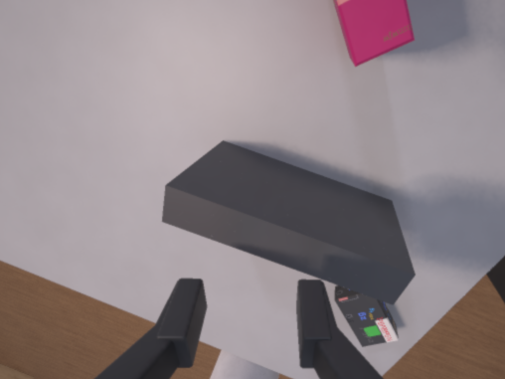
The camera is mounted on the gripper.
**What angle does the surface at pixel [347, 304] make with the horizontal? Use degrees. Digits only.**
0

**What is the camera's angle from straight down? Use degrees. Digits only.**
29

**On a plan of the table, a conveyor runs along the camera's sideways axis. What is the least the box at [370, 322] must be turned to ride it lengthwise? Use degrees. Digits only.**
58

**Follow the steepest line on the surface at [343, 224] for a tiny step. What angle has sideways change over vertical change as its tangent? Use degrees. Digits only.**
0

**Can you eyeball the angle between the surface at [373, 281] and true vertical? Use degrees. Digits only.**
90

